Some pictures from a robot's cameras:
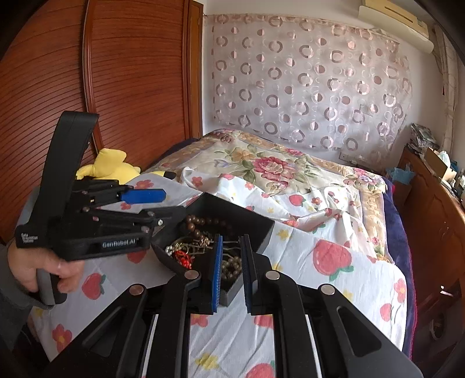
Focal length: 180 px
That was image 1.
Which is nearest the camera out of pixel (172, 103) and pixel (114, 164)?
pixel (114, 164)
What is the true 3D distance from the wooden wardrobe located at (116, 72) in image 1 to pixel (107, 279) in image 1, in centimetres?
90.8
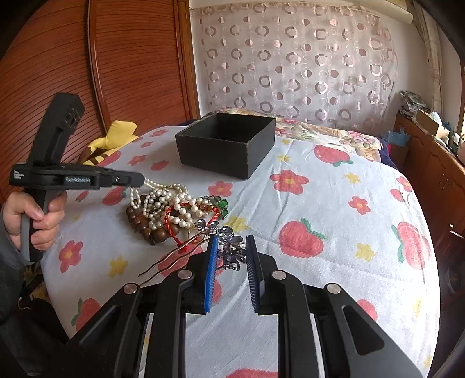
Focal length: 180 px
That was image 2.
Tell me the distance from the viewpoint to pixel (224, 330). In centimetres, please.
11.1
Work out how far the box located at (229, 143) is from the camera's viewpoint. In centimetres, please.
22.7
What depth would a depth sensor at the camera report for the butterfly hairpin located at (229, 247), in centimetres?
12.8
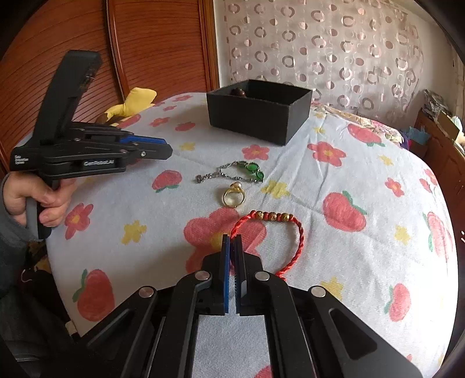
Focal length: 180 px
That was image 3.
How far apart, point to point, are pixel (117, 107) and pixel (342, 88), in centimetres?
201.6
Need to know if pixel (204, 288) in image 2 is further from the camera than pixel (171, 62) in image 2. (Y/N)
N
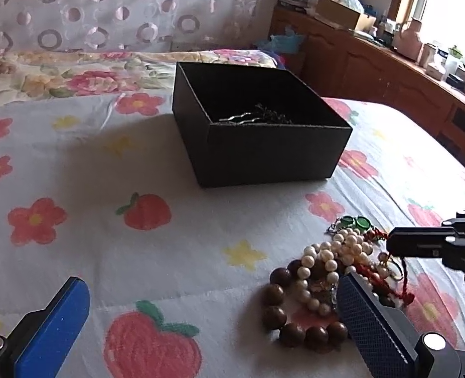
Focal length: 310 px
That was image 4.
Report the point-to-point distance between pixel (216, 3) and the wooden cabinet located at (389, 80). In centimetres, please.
125.6
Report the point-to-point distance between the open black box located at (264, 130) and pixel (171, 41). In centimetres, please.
204.0
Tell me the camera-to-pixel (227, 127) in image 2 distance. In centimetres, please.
35.0
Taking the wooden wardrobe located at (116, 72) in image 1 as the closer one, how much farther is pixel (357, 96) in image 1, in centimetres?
66.5
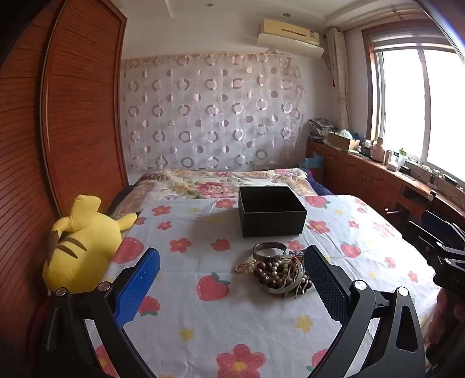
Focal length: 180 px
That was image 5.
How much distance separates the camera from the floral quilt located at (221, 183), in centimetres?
133.9
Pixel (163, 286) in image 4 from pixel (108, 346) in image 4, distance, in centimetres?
4.9
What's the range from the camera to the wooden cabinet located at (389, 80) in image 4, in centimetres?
138.2
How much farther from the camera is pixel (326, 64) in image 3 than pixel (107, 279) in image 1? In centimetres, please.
108.7
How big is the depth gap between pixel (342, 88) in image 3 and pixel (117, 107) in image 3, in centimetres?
84.5
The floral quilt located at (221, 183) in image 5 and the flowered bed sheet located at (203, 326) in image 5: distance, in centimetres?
118.8
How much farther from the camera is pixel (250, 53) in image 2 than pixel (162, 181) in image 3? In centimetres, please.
135.9
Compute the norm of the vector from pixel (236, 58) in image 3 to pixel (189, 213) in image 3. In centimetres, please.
233.0
